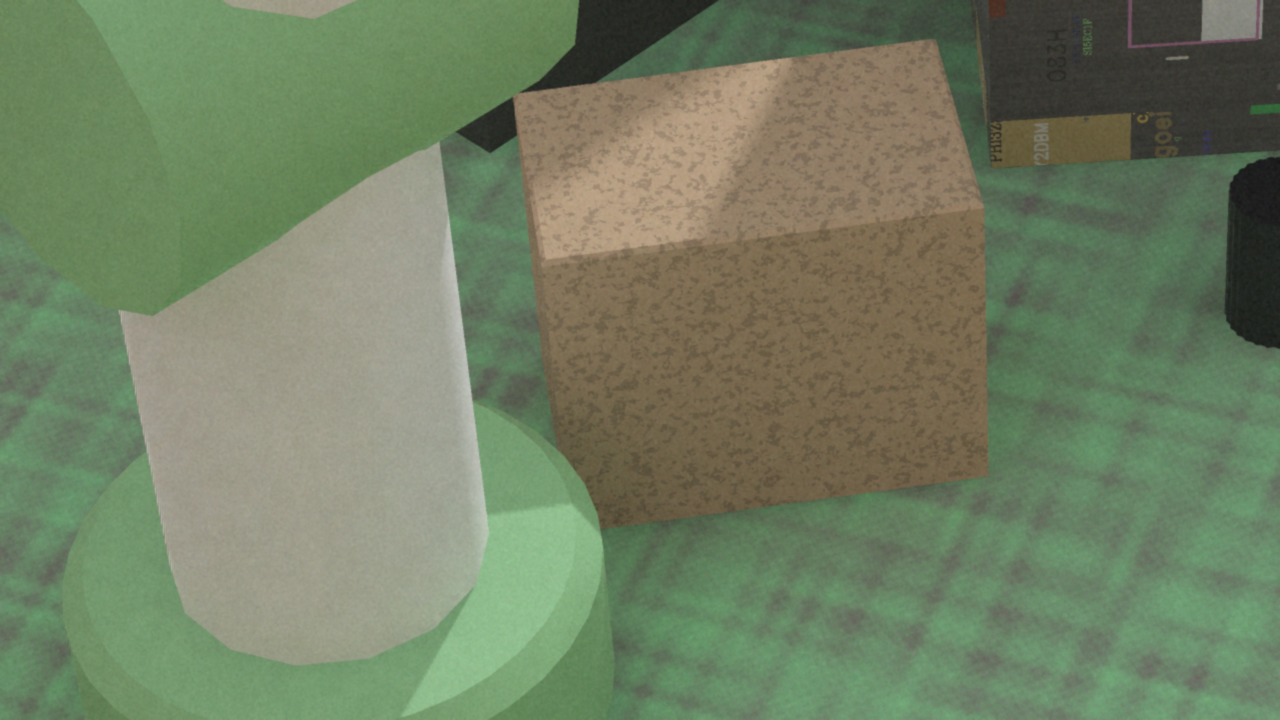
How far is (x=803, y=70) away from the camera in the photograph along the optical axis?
72.4 centimetres

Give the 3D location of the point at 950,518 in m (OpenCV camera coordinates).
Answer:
(0.053, 0.027, 0.731)

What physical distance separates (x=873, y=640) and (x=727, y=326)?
0.06 metres

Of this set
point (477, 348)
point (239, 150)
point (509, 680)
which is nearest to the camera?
point (239, 150)

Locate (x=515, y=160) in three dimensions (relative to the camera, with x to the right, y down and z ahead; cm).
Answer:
(-2.3, -3.8, 80.9)

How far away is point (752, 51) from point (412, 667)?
203 mm

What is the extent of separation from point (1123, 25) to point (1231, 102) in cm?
2.8

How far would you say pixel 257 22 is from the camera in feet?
1.89

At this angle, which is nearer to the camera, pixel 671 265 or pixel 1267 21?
pixel 671 265

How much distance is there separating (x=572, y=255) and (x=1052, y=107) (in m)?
0.13

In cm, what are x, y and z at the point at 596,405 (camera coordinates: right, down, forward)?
(-0.7, 0.8, 71.4)

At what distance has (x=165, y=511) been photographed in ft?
2.17

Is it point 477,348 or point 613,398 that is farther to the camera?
point 477,348

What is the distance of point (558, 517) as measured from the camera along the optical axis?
2.256 feet

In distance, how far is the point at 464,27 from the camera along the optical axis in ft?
1.96

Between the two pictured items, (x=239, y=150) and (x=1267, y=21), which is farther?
(x=1267, y=21)

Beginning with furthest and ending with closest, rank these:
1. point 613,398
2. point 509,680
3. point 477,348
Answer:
point 477,348, point 613,398, point 509,680

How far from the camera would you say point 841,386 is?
718 mm

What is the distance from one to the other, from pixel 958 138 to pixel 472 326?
0.11 meters

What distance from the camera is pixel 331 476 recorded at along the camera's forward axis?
2.102 ft

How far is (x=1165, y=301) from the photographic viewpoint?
0.77 meters

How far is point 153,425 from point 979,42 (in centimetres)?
22.4

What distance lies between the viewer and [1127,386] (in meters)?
0.75
